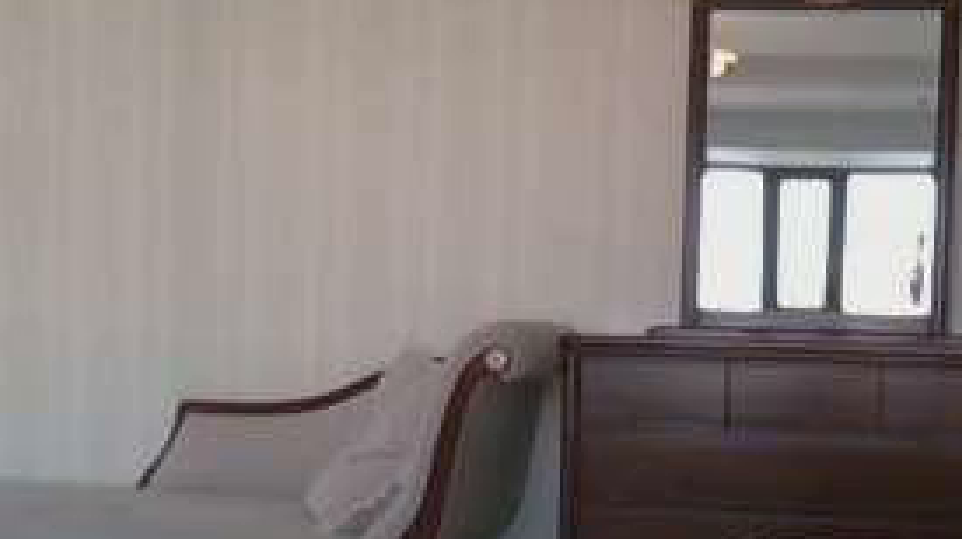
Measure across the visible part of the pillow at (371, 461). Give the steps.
Physical span ≈ 47.7 cm
Edges: (330, 525), (437, 361)
Span in the image = √((437 - 330)² + (525 - 361)²) = 196 px
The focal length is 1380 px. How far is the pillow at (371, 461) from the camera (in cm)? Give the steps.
Distance from the camera = focal length · physical span / span in the image = 1380 · 47.7 / 196 = 335.8 cm
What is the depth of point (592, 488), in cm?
326.7
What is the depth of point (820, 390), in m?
3.191
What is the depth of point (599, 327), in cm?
372.9
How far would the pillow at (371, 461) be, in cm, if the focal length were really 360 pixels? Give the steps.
Distance from the camera = focal length · physical span / span in the image = 360 · 47.7 / 196 = 87.6 cm
